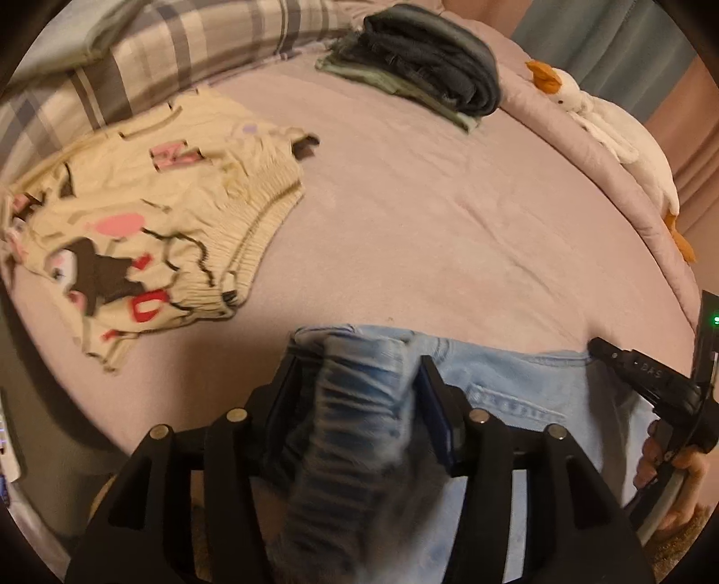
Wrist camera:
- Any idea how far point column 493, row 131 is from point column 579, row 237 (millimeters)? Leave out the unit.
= 205
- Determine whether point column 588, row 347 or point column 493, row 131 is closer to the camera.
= point column 588, row 347
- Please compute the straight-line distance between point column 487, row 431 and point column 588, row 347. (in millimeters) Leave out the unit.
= 234
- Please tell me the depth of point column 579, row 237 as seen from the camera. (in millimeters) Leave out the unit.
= 279
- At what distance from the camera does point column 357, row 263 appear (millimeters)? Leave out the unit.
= 173
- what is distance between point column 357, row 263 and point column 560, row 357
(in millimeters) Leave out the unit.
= 184
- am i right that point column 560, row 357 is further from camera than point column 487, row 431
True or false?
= True
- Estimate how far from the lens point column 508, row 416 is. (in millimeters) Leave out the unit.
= 148
